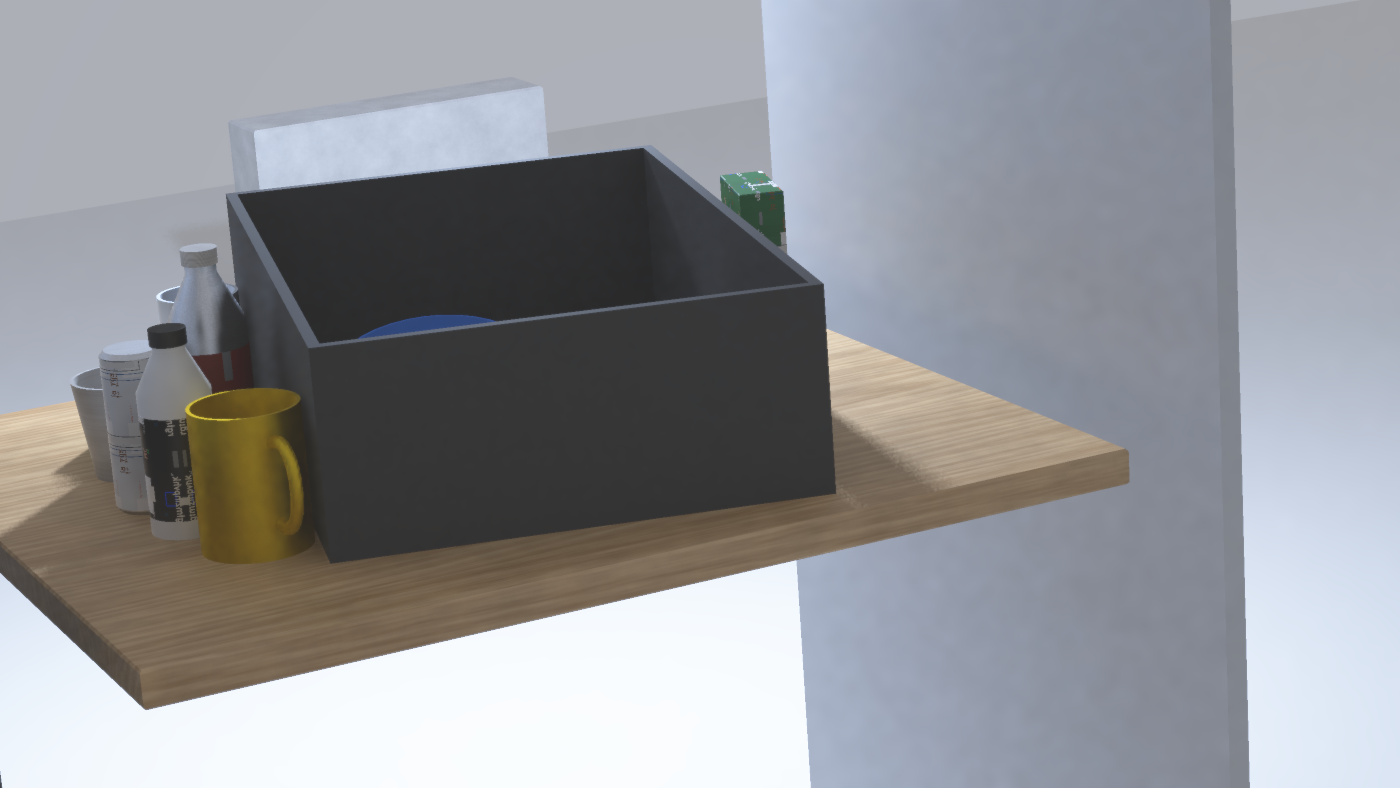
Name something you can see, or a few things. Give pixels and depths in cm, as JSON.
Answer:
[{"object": "mug", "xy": [250, 475], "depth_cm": 253.8}]

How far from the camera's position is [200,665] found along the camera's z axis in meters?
2.360

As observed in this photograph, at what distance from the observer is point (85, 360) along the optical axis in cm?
604.5

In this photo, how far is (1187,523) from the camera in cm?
278.5

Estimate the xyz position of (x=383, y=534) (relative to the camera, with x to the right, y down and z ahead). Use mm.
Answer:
(-241, 107, 2547)

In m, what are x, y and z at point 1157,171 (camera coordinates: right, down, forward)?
(0.373, -0.181, 2.729)

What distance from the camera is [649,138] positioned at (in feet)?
25.115

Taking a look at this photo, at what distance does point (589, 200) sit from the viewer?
313.4 cm

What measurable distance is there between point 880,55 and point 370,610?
917 mm

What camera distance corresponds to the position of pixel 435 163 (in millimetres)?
5945

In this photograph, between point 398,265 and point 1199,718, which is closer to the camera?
point 1199,718

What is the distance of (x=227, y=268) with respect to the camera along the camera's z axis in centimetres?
667.6

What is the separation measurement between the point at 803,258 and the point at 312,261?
0.516m

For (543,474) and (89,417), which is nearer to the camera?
(543,474)

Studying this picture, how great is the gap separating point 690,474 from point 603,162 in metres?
0.608

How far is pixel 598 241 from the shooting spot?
123.86 inches

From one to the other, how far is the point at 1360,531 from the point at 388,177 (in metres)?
2.015

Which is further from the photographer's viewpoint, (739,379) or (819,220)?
(819,220)
